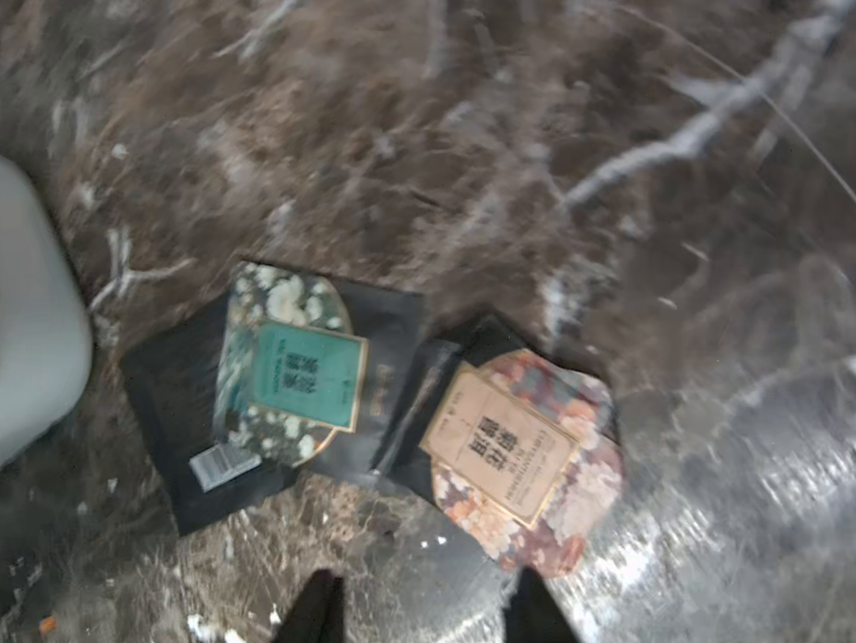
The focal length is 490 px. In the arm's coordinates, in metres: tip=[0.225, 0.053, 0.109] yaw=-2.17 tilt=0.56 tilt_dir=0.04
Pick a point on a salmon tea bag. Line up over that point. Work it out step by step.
Salmon tea bag: pixel (513, 455)
Going straight down, the gripper lands at: (509, 443)
Gap right in the image ≈ 0.001 m
Gap up in the image ≈ -0.004 m
Image right, in the arm's axes = (cos(yaw), sin(yaw)) = (cos(-2.17), sin(-2.17)) = (-0.564, -0.826)
Image up, in the arm's axes = (-sin(yaw), cos(yaw)) = (0.826, -0.564)
Move = gap right × image right + gap up × image up = 0.001 × (-0.564, -0.826) + (-0.004) × (0.826, -0.564) = (-0.004, 0.001) m
Goal = tip + move = (0.225, 0.053) + (-0.004, 0.001) = (0.221, 0.054) m
Length of the move = √((-0.004)² + 0.001²) = 0.004 m
Lined up to begin with (within 0.02 m)? 0.004 < 0.02, so yes
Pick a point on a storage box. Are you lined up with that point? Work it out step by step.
Storage box: pixel (9, 278)
Going straight down, the gripper lands at: (509, 443)
Gap right in the image ≈ -0.219 m
Gap up in the image ≈ 0.057 m
Image right, in the arm's axes = (cos(yaw), sin(yaw)) = (cos(-2.17), sin(-2.17)) = (-0.564, -0.826)
Image up, in the arm's axes = (-sin(yaw), cos(yaw)) = (0.826, -0.564)
Move = gap right × image right + gap up × image up = -0.219 × (-0.564, -0.826) + 0.057 × (0.826, -0.564) = (0.171, 0.149) m
Goal = tip + move = (0.225, 0.053) + (0.171, 0.149) = (0.396, 0.202) m
Length of the move = √(0.171² + 0.149²) = 0.227 m
Lined up (within 0.02 m)? 0.227 ≥ 0.02, so no
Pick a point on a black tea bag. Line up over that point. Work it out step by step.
Black tea bag: pixel (176, 402)
Going straight down, the gripper lands at: (509, 443)
Gap right in the image ≈ -0.159 m
Gap up in the image ≈ 0.003 m
Image right, in the arm's axes = (cos(yaw), sin(yaw)) = (cos(-2.17), sin(-2.17)) = (-0.564, -0.826)
Image up, in the arm's axes = (-sin(yaw), cos(yaw)) = (0.826, -0.564)
Move = gap right × image right + gap up × image up = -0.159 × (-0.564, -0.826) + 0.003 × (0.826, -0.564) = (0.092, 0.130) m
Goal = tip + move = (0.225, 0.053) + (0.092, 0.130) = (0.317, 0.183) m
Length of the move = √(0.092² + 0.130²) = 0.159 m
Lined up to begin with (within 0.02 m)? 0.159 ≥ 0.02, so no
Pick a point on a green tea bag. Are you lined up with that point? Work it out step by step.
Green tea bag: pixel (302, 378)
Going straight down, the gripper lands at: (509, 443)
Gap right in the image ≈ -0.088 m
Gap up in the image ≈ 0.017 m
Image right, in the arm's axes = (cos(yaw), sin(yaw)) = (cos(-2.17), sin(-2.17)) = (-0.564, -0.826)
Image up, in the arm's axes = (-sin(yaw), cos(yaw)) = (0.826, -0.564)
Move = gap right × image right + gap up × image up = -0.088 × (-0.564, -0.826) + 0.017 × (0.826, -0.564) = (0.064, 0.063) m
Goal = tip + move = (0.225, 0.053) + (0.064, 0.063) = (0.289, 0.116) m
Length of the move = √(0.064² + 0.063²) = 0.090 m
Lined up (within 0.02 m)? 0.090 ≥ 0.02, so no
